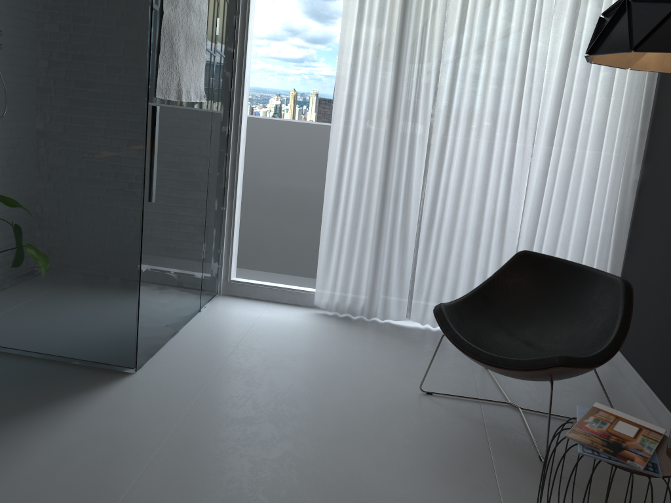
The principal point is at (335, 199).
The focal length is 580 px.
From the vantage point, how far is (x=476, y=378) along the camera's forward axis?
308 cm

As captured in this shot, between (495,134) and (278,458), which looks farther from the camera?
(495,134)

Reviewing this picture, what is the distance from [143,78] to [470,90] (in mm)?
1878

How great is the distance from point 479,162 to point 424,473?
1915 millimetres

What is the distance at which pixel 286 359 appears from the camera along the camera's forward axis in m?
3.07

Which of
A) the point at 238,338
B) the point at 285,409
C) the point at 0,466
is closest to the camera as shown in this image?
the point at 0,466

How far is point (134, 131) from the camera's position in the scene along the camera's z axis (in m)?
2.58

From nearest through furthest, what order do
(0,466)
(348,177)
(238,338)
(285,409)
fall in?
(0,466) → (285,409) → (238,338) → (348,177)

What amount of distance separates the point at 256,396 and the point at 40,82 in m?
1.73

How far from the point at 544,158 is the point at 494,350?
128 cm

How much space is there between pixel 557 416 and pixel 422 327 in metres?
1.11

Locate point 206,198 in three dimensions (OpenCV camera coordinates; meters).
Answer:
(-0.77, -0.01, 3.46)

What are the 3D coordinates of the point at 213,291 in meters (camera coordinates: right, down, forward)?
(-0.80, 0.60, 3.82)

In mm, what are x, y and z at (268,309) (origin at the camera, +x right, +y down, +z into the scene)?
(-436, 712, 3756)

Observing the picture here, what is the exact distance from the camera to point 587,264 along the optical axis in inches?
139

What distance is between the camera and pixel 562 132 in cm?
340

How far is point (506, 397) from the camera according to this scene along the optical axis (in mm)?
2874

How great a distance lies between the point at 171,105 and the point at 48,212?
756mm

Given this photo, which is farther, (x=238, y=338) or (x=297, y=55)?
(x=297, y=55)

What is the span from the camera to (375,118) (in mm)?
3572

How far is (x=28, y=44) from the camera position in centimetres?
259

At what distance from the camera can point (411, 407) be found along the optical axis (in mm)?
2707

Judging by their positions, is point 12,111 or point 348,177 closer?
point 12,111
